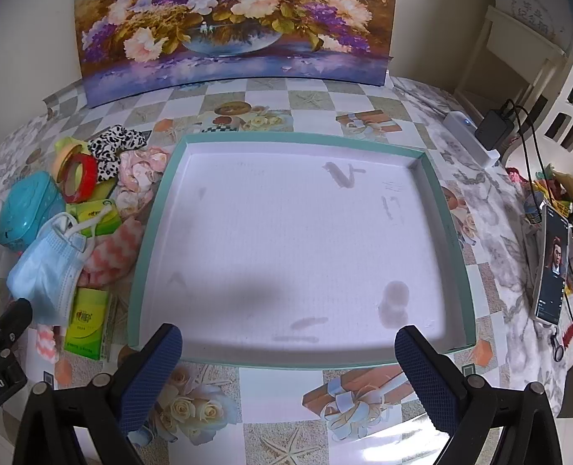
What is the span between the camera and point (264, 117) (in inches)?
13.03

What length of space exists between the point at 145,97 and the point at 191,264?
1.191ft

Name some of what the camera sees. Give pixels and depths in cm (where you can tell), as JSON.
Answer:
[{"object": "patterned tablecloth", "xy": [264, 436], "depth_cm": 15.3}, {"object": "flower painting", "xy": [235, 16]}, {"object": "charging phone", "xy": [552, 266]}, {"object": "shallow teal-rimmed white tray", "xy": [138, 290], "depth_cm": 18.3}]

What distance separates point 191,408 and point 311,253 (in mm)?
173

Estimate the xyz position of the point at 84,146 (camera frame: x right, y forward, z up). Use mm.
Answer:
(-248, 232, 113)

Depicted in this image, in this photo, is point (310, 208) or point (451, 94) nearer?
point (310, 208)

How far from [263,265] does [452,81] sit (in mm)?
652

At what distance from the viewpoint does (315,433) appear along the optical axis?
156 mm

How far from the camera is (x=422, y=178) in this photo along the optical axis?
28.1 centimetres

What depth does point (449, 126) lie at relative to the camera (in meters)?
0.36

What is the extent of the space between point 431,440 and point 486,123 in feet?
1.43

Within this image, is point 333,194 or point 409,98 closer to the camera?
point 333,194

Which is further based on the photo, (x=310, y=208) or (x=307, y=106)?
(x=307, y=106)

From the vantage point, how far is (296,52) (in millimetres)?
366

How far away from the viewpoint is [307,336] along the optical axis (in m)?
0.20

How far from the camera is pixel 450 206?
275mm

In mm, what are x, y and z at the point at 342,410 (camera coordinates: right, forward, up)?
(46, 166, -142)

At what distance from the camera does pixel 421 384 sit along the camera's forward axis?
7.3cm
